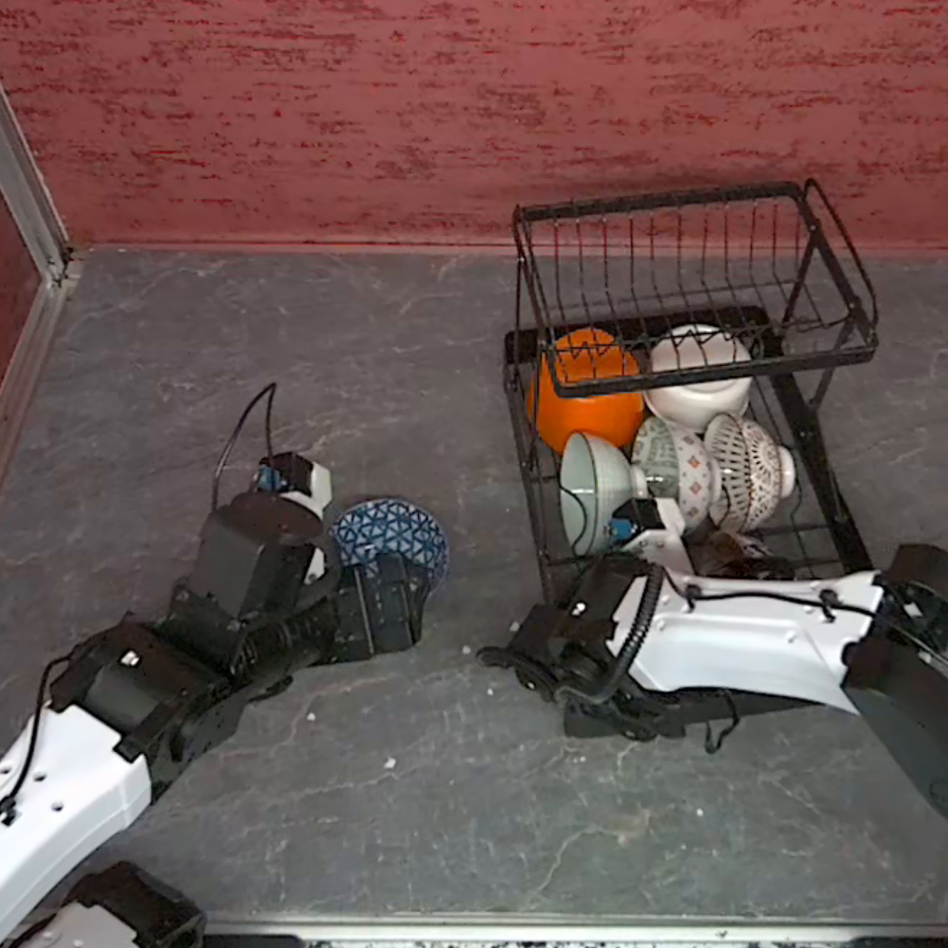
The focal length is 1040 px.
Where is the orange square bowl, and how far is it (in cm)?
(618, 421), 100.3 cm
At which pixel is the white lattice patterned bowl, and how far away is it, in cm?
(749, 468), 92.2 cm
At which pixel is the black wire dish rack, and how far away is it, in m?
(618, 300), 0.927 m
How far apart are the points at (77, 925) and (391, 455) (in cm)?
51.1
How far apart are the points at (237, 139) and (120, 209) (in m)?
0.193
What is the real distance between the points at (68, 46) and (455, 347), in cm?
50.4
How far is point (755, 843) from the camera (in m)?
0.827
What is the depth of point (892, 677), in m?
0.488
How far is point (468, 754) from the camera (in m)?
0.867
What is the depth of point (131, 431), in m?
1.074
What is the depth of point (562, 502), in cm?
100.1
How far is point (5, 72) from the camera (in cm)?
108.8
